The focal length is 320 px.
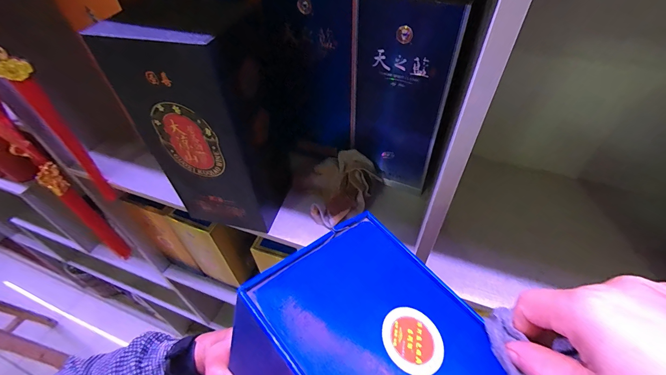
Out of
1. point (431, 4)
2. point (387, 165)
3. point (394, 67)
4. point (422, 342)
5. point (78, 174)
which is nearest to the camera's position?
point (422, 342)

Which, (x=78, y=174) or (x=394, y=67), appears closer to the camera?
(x=394, y=67)

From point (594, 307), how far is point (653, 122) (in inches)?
19.21

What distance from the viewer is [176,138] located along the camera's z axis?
1.275 ft

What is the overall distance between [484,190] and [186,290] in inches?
37.25

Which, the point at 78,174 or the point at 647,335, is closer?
the point at 647,335

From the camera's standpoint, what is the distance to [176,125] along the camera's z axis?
0.374 m

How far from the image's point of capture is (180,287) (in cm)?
103.4

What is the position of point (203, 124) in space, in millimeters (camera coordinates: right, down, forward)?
(-147, -72, 358)

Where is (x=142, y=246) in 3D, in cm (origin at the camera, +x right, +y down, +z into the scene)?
(-52.7, 16.2, 87.4)

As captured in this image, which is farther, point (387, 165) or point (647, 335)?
point (387, 165)

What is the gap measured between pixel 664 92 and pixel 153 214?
94.4 centimetres

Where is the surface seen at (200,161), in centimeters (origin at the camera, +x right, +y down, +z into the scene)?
(-17.3, -3.4, 41.2)

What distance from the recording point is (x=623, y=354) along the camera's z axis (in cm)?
13.4

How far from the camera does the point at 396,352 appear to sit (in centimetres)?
18.7

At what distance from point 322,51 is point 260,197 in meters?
0.226

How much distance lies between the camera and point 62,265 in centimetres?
176.7

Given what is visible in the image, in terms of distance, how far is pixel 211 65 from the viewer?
0.319 metres

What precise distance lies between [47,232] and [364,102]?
1.378 m

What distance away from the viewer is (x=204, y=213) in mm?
497

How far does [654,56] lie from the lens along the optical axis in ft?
1.362

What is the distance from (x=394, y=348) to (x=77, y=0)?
545mm

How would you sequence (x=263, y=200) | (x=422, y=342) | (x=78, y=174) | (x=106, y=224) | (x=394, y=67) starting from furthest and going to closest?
(x=106, y=224), (x=78, y=174), (x=263, y=200), (x=394, y=67), (x=422, y=342)
